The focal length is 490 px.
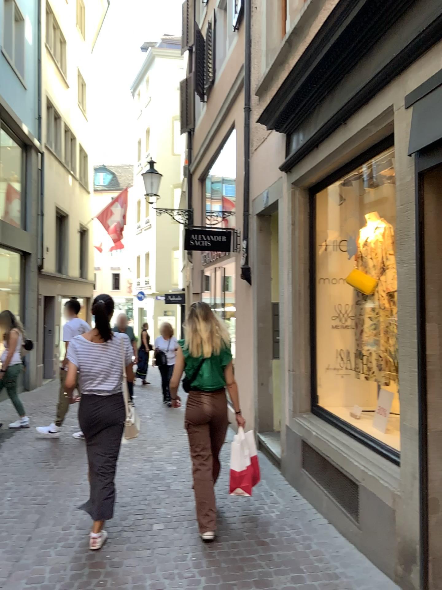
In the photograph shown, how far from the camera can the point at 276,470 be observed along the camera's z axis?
4750mm

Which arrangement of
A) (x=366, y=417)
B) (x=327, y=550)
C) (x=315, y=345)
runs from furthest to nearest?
(x=315, y=345) → (x=366, y=417) → (x=327, y=550)

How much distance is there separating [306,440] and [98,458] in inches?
63.1

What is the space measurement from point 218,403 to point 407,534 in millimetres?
1535

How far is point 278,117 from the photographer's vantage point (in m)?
4.14

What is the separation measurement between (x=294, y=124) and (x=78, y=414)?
9.31 feet

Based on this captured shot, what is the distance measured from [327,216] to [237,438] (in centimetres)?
211

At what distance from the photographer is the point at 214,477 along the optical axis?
3.77 metres

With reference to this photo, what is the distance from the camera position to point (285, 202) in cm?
444

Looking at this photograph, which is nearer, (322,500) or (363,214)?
(322,500)

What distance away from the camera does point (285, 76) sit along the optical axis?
3.71 m

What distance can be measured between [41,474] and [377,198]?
3968 millimetres

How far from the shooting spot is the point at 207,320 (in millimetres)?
3566

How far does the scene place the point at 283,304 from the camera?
4512 mm

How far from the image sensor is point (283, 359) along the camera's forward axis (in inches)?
179

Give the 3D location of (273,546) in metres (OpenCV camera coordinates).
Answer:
(0.33, 1.63, 3.16)

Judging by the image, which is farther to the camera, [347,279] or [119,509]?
[347,279]

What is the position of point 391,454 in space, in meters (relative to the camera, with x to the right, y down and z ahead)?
(1.04, 0.99, 3.03)

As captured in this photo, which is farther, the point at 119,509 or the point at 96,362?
the point at 119,509

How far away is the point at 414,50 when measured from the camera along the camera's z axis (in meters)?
2.40

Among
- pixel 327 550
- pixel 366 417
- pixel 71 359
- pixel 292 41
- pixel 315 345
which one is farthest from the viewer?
pixel 315 345

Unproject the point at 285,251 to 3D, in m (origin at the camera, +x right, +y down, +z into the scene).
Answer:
(0.58, -0.38, 4.48)

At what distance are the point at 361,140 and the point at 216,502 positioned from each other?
296cm
